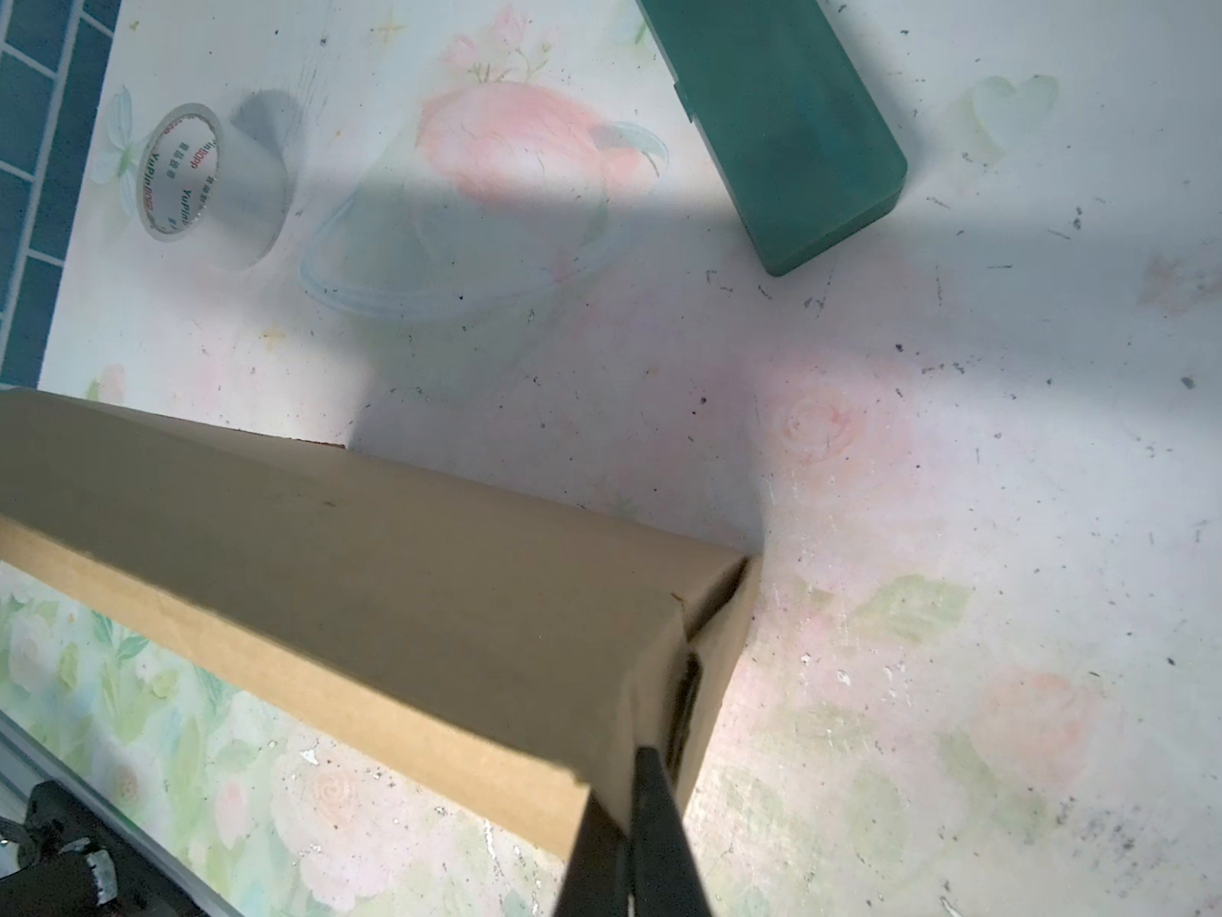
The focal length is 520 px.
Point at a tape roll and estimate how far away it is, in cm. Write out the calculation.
Location: (231, 166)
Opposite edges: (188, 245), (237, 128)
Apparent span = √((237 - 188)² + (245 - 128)²) = 127 px
True span ≈ 8.3 cm
Depth = focal length × true span / apparent span = 520 × 8.3 / 127 = 34.0 cm
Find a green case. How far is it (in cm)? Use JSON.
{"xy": [771, 90], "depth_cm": 25.1}
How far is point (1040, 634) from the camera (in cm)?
22.4
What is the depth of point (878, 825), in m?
0.24
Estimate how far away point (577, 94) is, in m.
0.31
